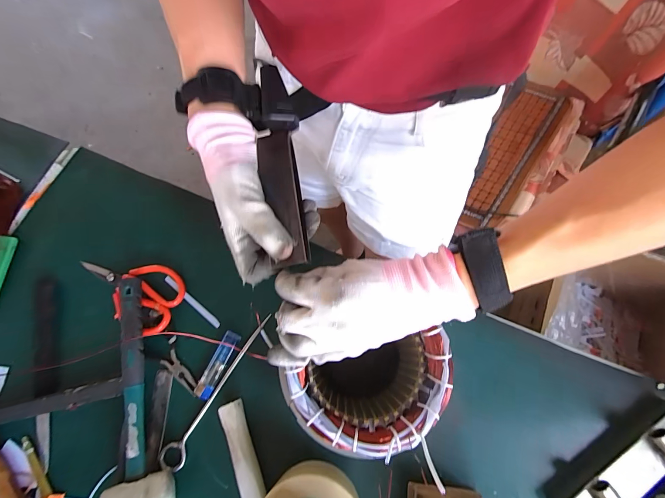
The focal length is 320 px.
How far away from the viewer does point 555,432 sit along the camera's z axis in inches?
15.70

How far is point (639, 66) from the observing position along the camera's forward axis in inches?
23.39

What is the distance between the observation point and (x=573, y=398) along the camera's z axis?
1.323 ft

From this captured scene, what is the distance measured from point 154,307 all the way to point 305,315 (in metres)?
0.307

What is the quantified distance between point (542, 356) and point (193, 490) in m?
0.466

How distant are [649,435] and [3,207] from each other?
917 millimetres

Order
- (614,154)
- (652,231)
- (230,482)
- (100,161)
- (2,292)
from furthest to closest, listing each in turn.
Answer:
(100,161) → (2,292) → (230,482) → (614,154) → (652,231)

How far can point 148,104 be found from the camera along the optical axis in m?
1.572

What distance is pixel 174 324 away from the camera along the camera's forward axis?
431mm

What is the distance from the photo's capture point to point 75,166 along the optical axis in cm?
51.6

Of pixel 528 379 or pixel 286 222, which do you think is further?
pixel 528 379

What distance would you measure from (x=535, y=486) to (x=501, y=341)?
0.169m

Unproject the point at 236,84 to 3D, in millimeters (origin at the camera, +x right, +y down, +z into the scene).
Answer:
(-85, -147, 283)

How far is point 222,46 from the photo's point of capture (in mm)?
281

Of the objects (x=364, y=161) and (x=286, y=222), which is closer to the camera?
(x=286, y=222)

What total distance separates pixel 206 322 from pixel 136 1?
7.023 feet

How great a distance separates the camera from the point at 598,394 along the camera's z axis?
0.404m

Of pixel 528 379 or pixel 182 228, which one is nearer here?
pixel 528 379

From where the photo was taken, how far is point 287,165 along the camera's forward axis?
28.3 centimetres

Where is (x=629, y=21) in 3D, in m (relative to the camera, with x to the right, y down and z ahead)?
(0.553, -0.424, 0.590)

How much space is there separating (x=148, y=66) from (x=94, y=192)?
5.042ft

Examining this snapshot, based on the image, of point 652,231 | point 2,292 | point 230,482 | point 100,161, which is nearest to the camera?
point 652,231

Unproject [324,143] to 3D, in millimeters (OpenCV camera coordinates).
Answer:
(-11, -138, 412)
